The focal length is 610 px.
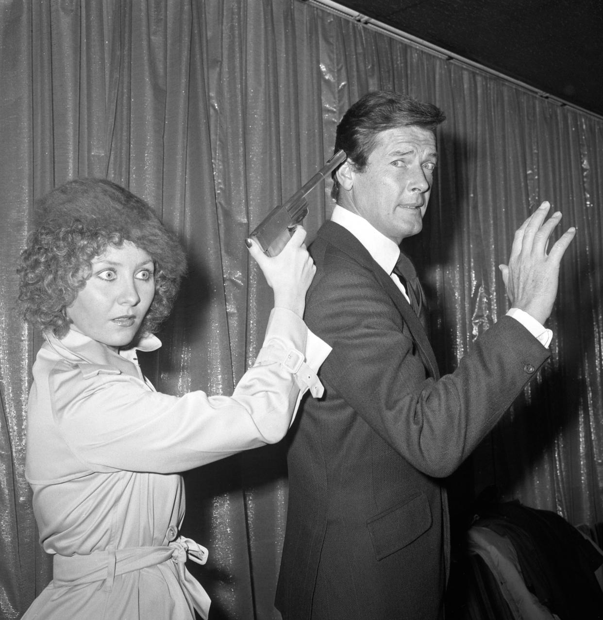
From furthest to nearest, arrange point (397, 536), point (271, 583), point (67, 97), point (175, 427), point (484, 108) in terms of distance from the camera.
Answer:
point (484, 108) > point (271, 583) > point (67, 97) > point (397, 536) > point (175, 427)

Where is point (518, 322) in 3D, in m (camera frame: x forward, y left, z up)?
(0.96, -0.34, -0.02)

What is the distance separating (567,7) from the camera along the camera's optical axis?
2158mm

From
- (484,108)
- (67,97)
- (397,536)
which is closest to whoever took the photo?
(397,536)

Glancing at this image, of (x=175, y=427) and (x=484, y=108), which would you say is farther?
(x=484, y=108)

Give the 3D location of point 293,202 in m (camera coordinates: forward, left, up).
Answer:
(1.09, 0.01, 0.19)

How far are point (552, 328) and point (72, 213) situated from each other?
8.50ft

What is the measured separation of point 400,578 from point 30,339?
1038 millimetres

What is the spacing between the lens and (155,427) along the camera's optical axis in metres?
0.86

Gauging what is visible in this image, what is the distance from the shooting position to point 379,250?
1.22 m

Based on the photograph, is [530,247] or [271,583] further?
[271,583]

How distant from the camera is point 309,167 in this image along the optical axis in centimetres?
209

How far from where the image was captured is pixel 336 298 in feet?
3.37

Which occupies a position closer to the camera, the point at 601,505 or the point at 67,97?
the point at 67,97

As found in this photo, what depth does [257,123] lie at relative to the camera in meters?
1.96

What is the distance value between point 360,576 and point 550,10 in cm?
207

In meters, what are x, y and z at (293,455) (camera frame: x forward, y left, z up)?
(1.17, 0.02, -0.28)

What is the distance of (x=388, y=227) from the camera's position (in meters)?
1.28

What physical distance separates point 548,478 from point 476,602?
43.0 inches

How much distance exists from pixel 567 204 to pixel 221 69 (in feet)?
6.66

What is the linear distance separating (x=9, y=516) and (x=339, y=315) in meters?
0.99

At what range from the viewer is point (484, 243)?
2750 millimetres

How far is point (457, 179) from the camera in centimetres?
265
